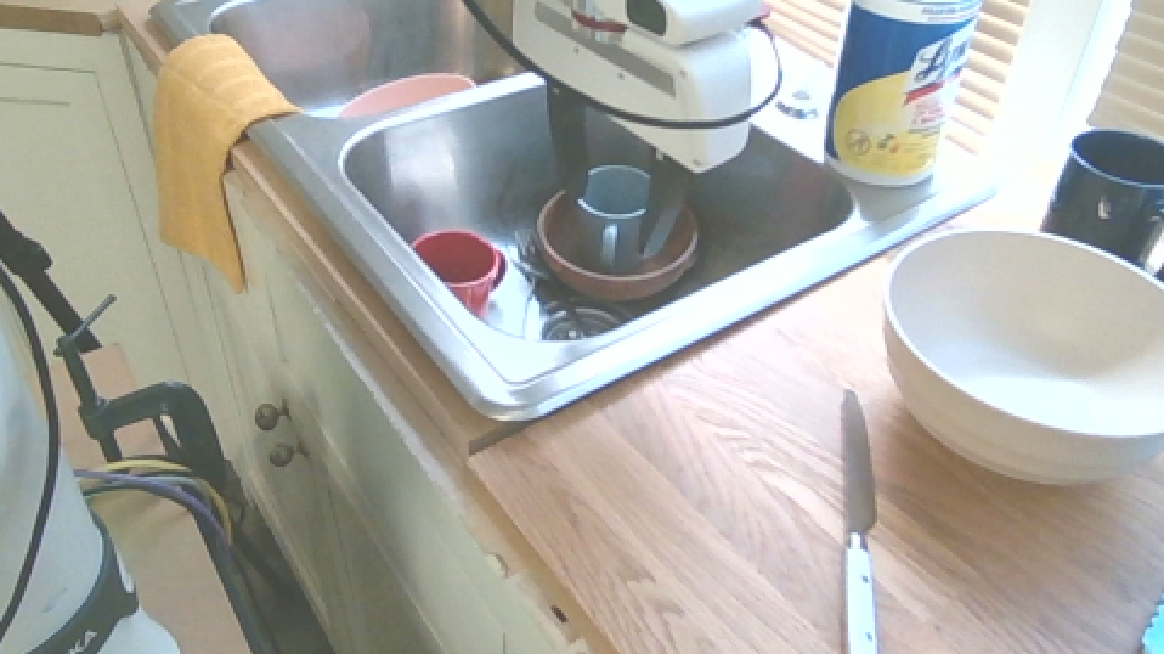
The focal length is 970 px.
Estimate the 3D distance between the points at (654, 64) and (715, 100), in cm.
5.0
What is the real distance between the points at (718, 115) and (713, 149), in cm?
2.0
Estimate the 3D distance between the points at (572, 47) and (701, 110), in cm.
12.4
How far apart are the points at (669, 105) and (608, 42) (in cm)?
6.3
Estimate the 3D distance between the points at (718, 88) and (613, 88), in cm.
8.9
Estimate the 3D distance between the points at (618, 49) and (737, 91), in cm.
8.5
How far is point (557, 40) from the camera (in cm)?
63.4
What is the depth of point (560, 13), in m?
0.625
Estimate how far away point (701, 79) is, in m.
0.523
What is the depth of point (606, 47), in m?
0.597
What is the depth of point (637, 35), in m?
0.545
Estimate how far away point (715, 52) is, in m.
0.528
